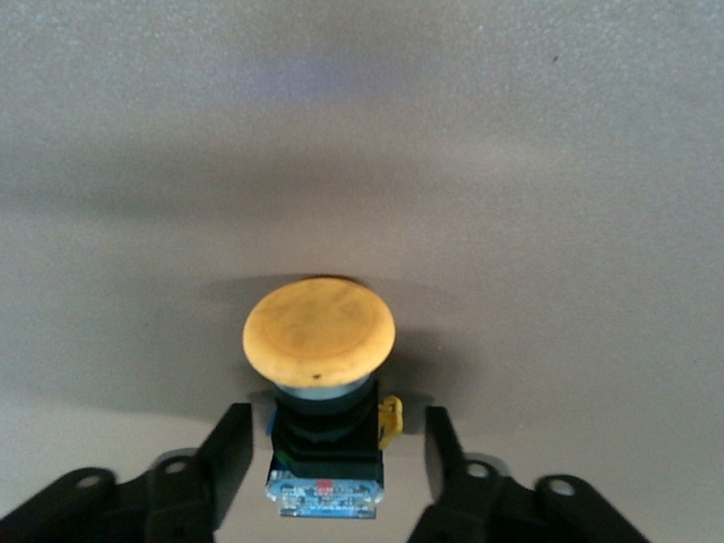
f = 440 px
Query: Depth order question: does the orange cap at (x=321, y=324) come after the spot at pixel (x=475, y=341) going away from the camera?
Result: no
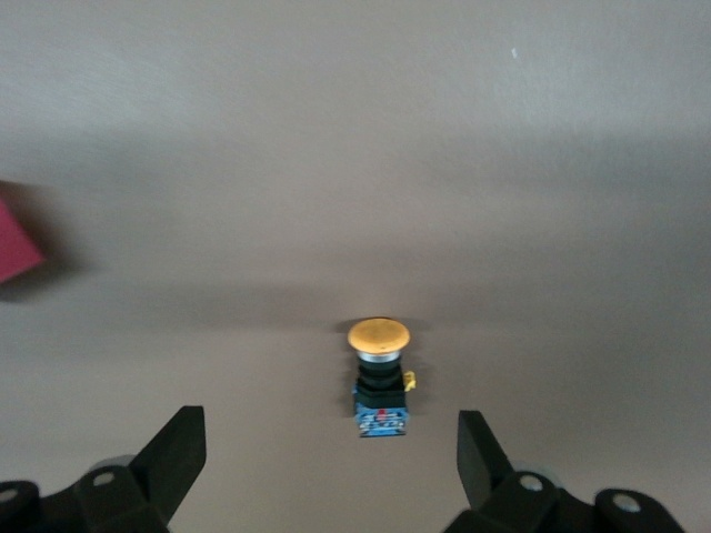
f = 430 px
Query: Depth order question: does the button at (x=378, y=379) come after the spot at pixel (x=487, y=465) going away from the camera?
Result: yes
